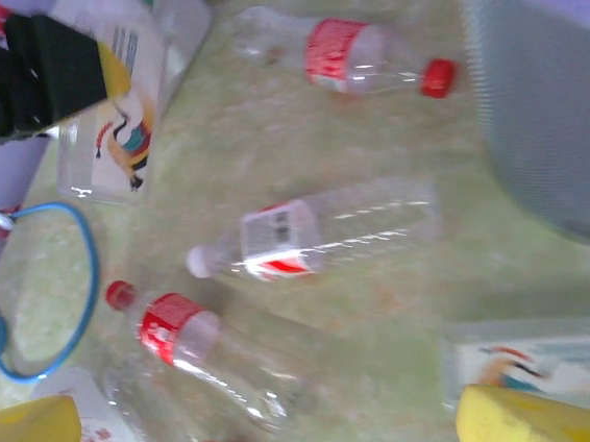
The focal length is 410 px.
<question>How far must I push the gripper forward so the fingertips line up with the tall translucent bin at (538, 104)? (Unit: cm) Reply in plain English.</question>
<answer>About 11.9 centimetres.</answer>
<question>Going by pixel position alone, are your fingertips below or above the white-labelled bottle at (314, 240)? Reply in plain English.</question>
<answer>In the camera image, the fingertips are below the white-labelled bottle at (314, 240).</answer>
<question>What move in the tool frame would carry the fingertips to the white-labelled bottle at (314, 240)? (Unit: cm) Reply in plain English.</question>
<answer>The gripper should go 4.5 centimetres to the right, 6.5 centimetres down and 24.9 centimetres forward.</answer>
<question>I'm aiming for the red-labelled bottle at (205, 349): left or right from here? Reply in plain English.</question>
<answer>From what I can see, left.</answer>
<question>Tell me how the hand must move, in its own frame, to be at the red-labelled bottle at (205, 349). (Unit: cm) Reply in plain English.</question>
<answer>In the end effector's own frame, reaching the red-labelled bottle at (205, 349) takes a move of 5.0 centimetres to the left, 15.9 centimetres down and 22.2 centimetres forward.</answer>
